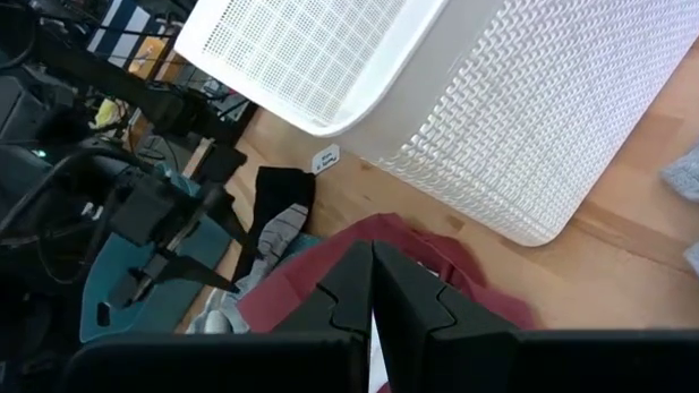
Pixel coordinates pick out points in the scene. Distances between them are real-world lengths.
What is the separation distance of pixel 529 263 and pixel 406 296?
0.240 m

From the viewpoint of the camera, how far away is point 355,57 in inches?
19.44

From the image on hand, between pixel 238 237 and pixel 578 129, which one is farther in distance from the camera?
pixel 238 237

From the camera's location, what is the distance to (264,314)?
31.0 centimetres

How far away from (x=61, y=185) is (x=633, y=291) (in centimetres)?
42.4

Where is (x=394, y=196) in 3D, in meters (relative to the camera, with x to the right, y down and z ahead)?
(0.048, 0.000, 0.394)

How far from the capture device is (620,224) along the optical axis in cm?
24.5

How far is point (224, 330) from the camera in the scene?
1.242 feet

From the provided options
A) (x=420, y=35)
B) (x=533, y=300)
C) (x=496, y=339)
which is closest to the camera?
(x=496, y=339)

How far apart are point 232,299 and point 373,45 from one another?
1.212 feet

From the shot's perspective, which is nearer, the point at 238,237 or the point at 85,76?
the point at 238,237

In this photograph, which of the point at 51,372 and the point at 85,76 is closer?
the point at 85,76

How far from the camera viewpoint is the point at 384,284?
0.088 m

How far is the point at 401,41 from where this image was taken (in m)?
0.478

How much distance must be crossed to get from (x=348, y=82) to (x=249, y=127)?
0.946 ft

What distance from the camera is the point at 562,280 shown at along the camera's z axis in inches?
10.13

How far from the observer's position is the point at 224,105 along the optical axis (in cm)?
74.0

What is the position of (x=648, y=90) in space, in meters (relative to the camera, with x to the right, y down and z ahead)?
(0.196, -0.070, 0.243)

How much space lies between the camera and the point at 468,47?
5.09 inches

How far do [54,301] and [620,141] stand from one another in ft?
9.022

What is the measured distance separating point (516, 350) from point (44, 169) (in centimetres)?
35.6

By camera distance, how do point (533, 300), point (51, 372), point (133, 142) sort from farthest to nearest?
point (133, 142)
point (51, 372)
point (533, 300)

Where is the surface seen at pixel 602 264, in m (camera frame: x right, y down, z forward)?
(0.167, 0.045, 0.244)
